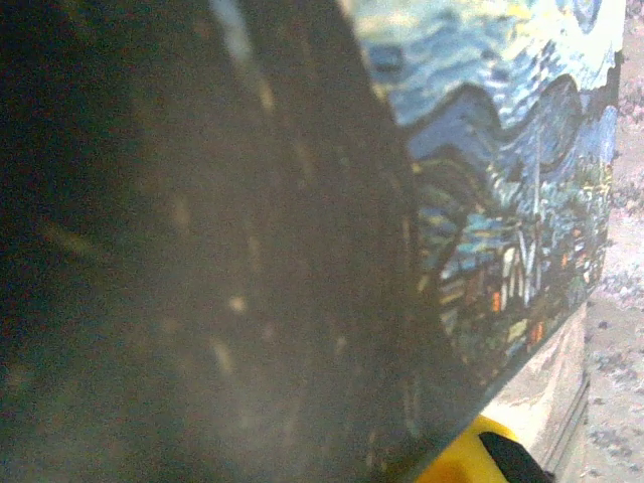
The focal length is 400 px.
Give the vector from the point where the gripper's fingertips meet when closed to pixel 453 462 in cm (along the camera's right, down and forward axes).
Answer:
(1.7, -0.3, -3.7)

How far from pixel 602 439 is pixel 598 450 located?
1.9 cm

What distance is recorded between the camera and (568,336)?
0.435m

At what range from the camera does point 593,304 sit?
0.542 meters

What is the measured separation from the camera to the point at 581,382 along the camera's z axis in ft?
1.719

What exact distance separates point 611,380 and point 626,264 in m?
0.167

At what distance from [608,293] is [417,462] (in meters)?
0.601

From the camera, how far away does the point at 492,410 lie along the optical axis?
0.273 meters

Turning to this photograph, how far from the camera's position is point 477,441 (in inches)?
2.35

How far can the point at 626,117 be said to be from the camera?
1.550 ft

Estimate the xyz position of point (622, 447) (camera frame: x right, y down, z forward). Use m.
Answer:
(0.420, 0.285, 0.543)

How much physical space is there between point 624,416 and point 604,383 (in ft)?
0.151

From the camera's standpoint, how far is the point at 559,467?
0.463 meters

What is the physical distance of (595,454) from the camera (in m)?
0.565

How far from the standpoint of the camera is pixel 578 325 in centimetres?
47.3

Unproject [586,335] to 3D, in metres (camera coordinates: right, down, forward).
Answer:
(0.378, 0.133, 0.555)

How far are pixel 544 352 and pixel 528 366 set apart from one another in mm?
50

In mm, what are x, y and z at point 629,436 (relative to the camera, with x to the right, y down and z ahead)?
(424, 266, 536)
